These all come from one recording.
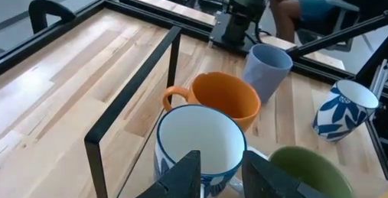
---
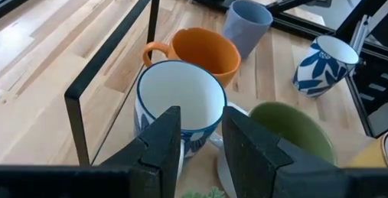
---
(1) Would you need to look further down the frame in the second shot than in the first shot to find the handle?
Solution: no
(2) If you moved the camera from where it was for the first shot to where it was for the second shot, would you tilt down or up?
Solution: down
